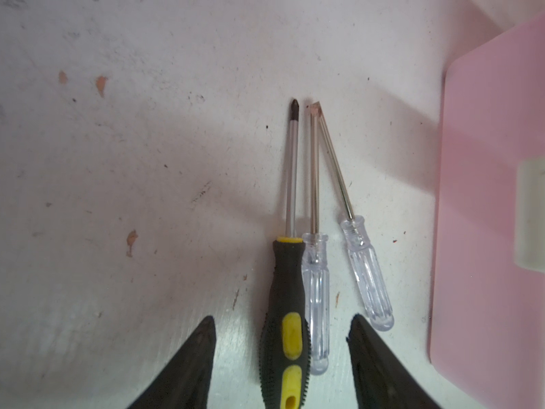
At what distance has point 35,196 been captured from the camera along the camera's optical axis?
9.2 centimetres

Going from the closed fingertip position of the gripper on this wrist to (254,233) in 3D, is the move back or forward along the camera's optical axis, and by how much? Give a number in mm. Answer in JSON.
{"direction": "forward", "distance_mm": 32}

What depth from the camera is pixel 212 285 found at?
11.8cm

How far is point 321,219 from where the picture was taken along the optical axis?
0.473 ft

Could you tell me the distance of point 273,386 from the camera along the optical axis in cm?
11.0

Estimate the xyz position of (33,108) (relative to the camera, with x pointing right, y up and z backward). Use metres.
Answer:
(-0.092, 0.034, -0.091)

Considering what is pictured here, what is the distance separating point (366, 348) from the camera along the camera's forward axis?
7.6 centimetres

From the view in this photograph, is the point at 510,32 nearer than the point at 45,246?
No

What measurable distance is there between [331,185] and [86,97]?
129mm

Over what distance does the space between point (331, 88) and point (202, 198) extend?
0.10 meters

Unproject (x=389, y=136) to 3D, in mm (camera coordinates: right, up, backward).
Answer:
(88, 48, -167)

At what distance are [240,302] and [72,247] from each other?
0.08 metres

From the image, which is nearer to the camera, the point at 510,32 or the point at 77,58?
the point at 77,58

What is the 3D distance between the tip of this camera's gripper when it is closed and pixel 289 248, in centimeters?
3.8

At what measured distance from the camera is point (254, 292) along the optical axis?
0.419 ft

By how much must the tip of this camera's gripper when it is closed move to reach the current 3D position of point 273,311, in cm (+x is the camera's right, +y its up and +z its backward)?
(-0.2, -0.1, -2.2)

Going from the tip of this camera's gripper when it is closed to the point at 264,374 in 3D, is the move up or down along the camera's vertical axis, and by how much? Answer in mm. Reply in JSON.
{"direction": "down", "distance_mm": 29}

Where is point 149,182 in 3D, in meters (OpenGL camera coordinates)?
(-0.056, 0.010, -0.107)

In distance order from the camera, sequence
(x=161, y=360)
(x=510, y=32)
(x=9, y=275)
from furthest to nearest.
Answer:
(x=510, y=32) → (x=161, y=360) → (x=9, y=275)

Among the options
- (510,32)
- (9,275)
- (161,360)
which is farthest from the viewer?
(510,32)

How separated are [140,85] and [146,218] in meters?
0.06

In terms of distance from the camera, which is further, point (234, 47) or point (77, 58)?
point (234, 47)

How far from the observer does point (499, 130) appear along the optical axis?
0.15 metres

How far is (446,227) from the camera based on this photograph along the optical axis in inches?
7.09

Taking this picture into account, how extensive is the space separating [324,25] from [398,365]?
17.0cm

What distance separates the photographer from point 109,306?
0.10 meters

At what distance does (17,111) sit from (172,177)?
5.7cm
